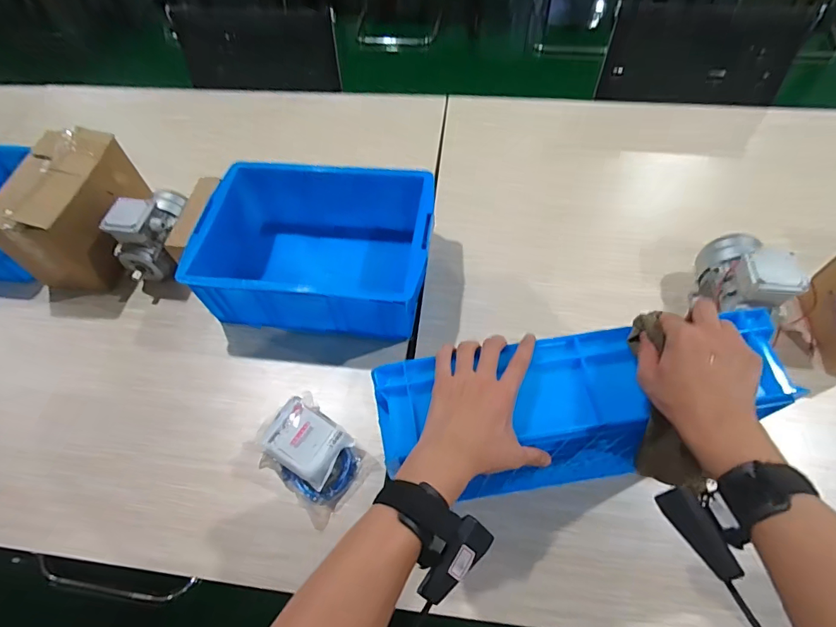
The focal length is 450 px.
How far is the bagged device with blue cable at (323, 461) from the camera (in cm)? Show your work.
Edges: (266, 422), (345, 501)
True span ≈ 18.1 cm
Span in the image = sqrt((345 - 266)^2 + (501 - 422)^2) = 112 px
Distance = focal length * true span / span in the image = 450 * 18.1 / 112 = 72.7 cm
